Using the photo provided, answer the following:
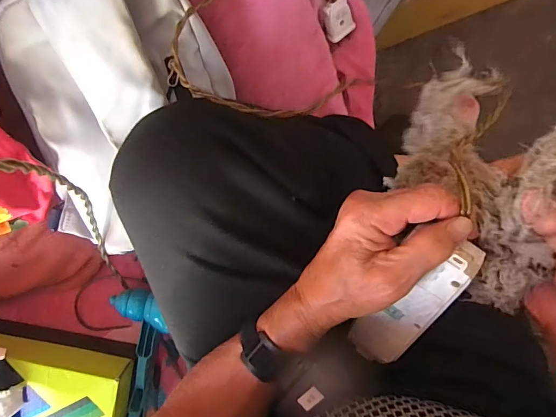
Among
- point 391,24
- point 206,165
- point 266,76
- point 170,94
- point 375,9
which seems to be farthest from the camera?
point 391,24

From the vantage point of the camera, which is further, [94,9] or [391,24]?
[391,24]

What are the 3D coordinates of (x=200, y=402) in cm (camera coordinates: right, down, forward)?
(-7.2, 18.0, 33.2)

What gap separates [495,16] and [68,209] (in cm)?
129.8

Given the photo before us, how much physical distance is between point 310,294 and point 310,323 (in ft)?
0.08

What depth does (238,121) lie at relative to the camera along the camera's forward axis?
1.076 ft

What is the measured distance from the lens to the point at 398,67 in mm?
1179

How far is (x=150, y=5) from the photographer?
33.9cm

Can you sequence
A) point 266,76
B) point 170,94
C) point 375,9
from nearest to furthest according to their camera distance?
1. point 170,94
2. point 266,76
3. point 375,9

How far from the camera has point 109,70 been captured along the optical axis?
33.4 centimetres

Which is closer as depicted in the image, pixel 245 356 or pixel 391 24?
pixel 245 356

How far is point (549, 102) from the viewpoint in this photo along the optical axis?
1299 mm

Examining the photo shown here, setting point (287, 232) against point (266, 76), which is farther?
point (266, 76)

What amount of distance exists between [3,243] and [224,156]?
0.33 metres

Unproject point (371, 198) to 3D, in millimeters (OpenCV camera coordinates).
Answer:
(64, -6, 286)

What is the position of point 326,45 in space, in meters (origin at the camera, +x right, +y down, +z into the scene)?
(0.053, -0.192, 0.487)

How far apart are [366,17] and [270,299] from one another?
0.35 metres

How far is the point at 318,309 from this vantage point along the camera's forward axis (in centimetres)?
30.0

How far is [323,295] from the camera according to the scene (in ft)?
0.97

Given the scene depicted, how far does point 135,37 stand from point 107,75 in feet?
0.14

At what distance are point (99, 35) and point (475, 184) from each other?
31.8 cm

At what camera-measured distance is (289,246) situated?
13.42 inches

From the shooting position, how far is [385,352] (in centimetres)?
38.0
